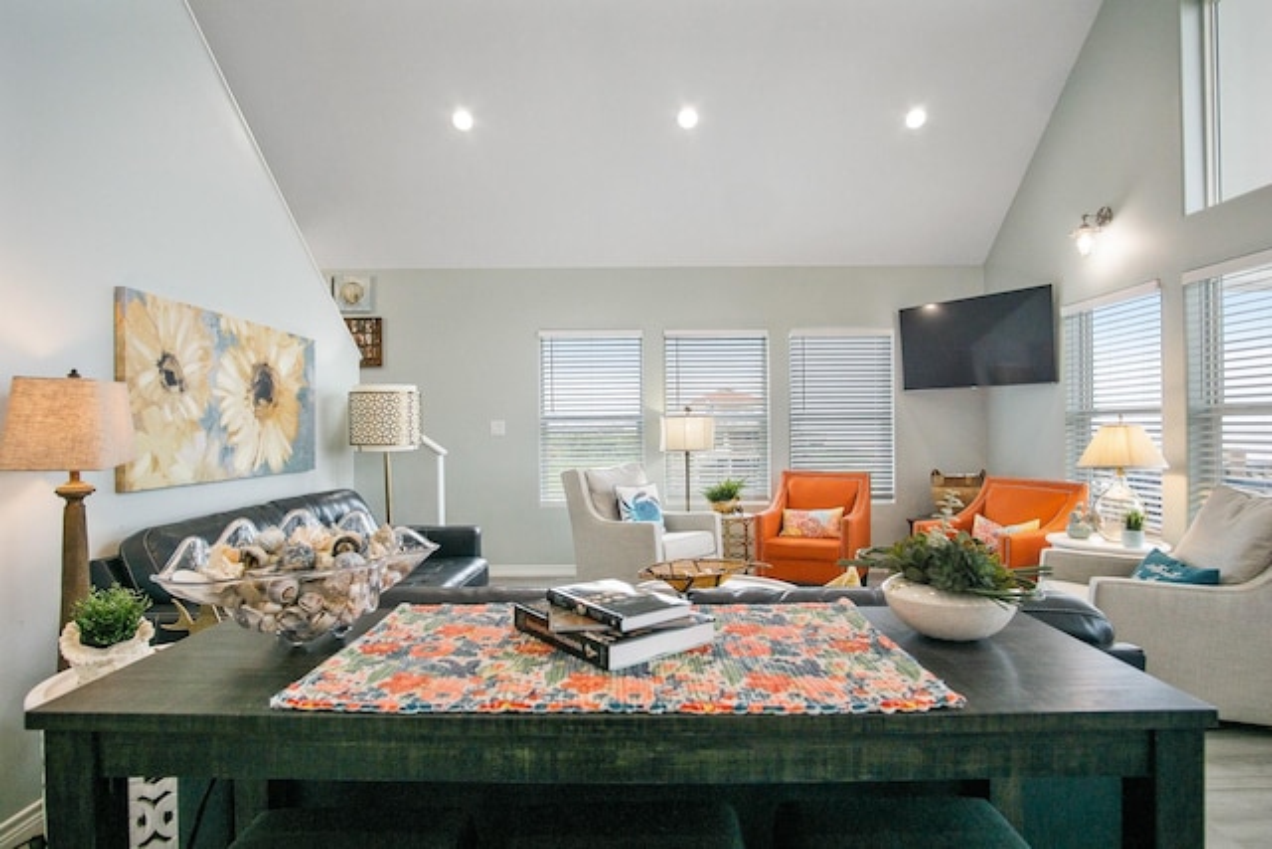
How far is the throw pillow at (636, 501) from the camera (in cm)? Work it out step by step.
Edge pixels: (617, 505), (661, 505)
Actual size ≈ 30.9 cm
Apparent size = 661 - 617 = 44 px
Focal length ≈ 680 px
Depth = focal length × actual size / apparent size = 680 × 30.9 / 44 = 477.5 cm
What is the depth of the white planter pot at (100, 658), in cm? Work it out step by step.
Edge pixels: (64, 658), (151, 622)
Actual size ≈ 24.2 cm
Apparent size = √((151 - 64)² + (658 - 622)²) = 94 px
Depth = focal length × actual size / apparent size = 680 × 24.2 / 94 = 175.1 cm
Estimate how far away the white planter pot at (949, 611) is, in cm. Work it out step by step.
Edge pixels: (881, 585), (1014, 616)
Actual size ≈ 24.2 cm
Apparent size = √((1014 - 881)² + (616 - 585)²) = 137 px
Depth = focal length × actual size / apparent size = 680 × 24.2 / 137 = 120.1 cm
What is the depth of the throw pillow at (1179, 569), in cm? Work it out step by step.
Edge pixels: (1134, 570), (1220, 578)
Actual size ≈ 36.5 cm
Apparent size = √((1220 - 1134)² + (578 - 570)²) = 86 px
Depth = focal length × actual size / apparent size = 680 × 36.5 / 86 = 288.6 cm
